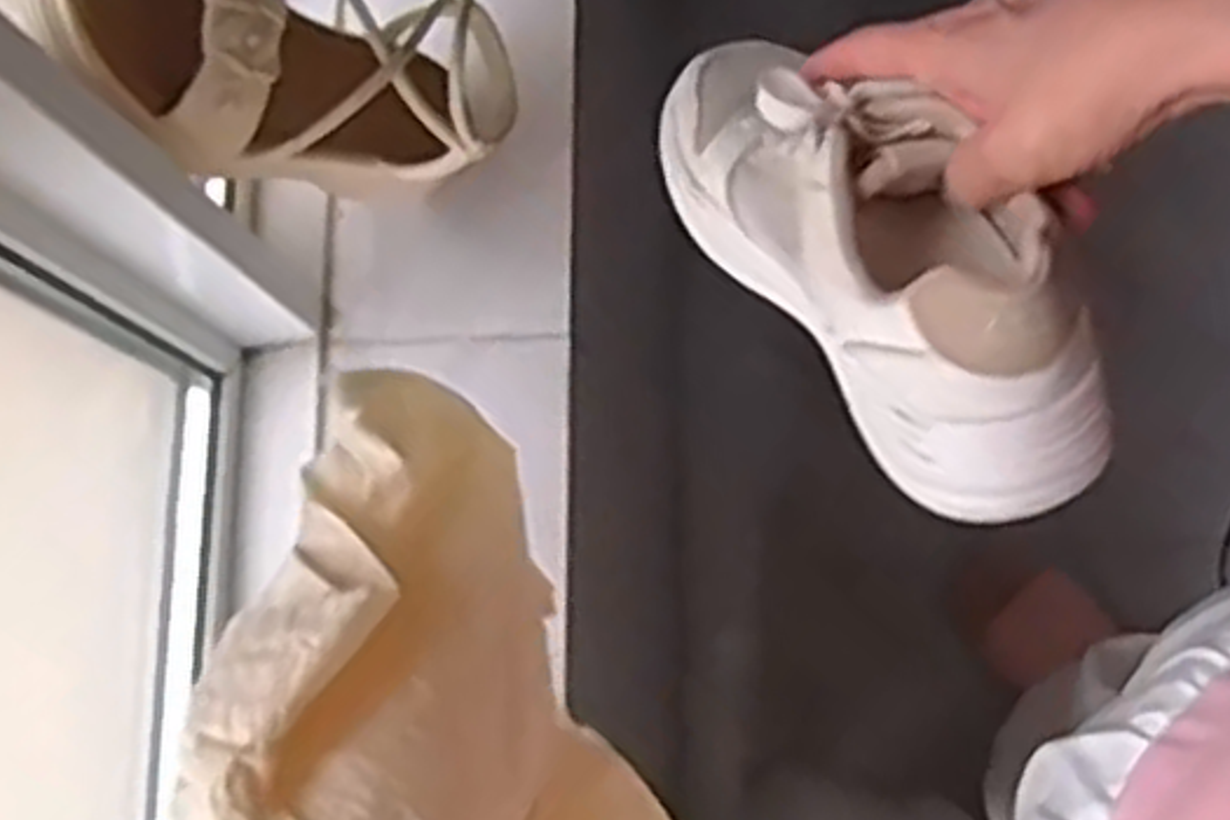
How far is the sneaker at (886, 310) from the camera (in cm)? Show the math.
Edges: (719, 45), (1087, 492)
True size across the view ~ 20.9 cm
Apparent size = sqrt((1087 - 719)**2 + (492 - 45)**2) = 579 px
Focal length ~ 1460 px
Distance = focal length * true size / apparent size = 1460 * 20.9 / 579 = 52.7 cm
